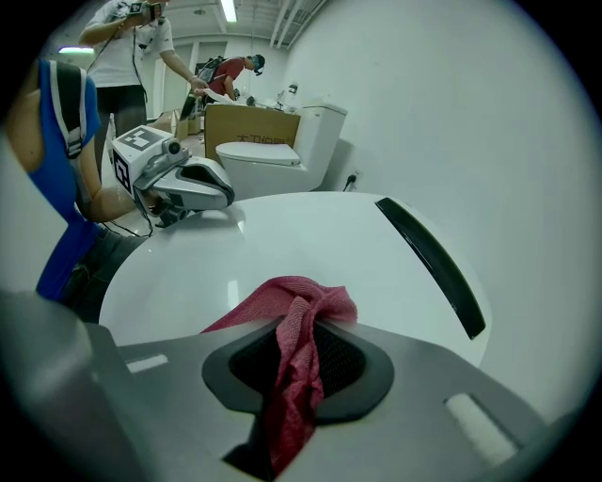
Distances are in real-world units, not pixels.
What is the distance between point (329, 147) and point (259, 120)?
22.38 inches

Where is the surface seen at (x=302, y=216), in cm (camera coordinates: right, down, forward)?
(0.4, -4.3, 22.5)

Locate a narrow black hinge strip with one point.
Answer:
(433, 265)

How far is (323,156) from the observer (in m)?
0.653

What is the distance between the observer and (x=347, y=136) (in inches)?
26.35

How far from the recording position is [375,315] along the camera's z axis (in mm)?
132

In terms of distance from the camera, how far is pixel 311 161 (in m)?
0.663

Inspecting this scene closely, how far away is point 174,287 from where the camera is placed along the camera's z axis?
0.389 ft

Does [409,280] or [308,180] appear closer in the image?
[409,280]

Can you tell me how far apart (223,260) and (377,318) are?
0.184 m

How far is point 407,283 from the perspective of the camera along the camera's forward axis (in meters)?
0.159

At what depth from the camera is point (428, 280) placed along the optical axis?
16.4 cm

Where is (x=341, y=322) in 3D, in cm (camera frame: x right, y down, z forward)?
(3.0, 5.7, 9.2)

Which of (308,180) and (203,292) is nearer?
(203,292)

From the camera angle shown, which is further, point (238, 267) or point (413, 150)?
point (413, 150)

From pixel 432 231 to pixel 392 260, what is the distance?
15.6 centimetres

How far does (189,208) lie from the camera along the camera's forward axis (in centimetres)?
15.1

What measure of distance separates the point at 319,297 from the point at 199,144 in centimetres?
335.3
